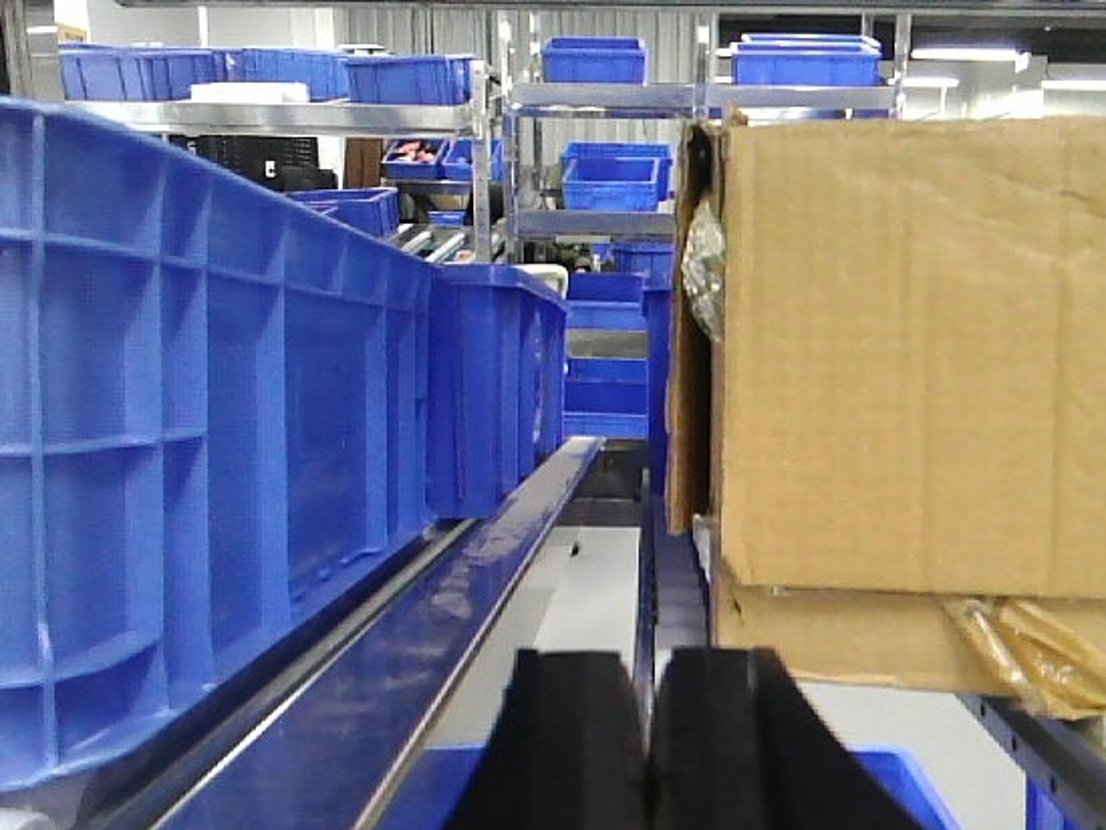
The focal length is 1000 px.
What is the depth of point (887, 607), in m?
0.337
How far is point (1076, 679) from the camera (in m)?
0.329
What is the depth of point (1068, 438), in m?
0.322
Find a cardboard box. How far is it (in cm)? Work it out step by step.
Location: (1008, 363)
Opposite edges: (978, 121), (978, 692)
Size in pixels = 692 − 121 = 571 px
Real size ≈ 18.6 cm
Depth = focal length × real size ÷ size in pixels = 1000 × 18.6 ÷ 571 = 32.6 cm
